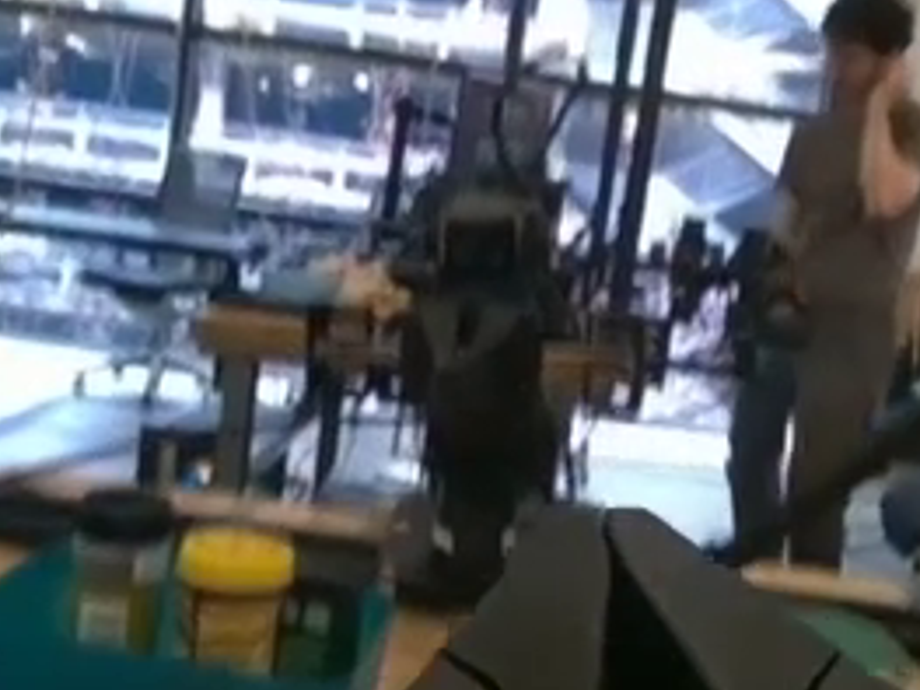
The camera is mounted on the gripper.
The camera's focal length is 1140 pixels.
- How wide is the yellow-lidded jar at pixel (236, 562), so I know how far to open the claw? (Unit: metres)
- 0.041 m
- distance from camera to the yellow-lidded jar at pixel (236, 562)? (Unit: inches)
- 19.0 in
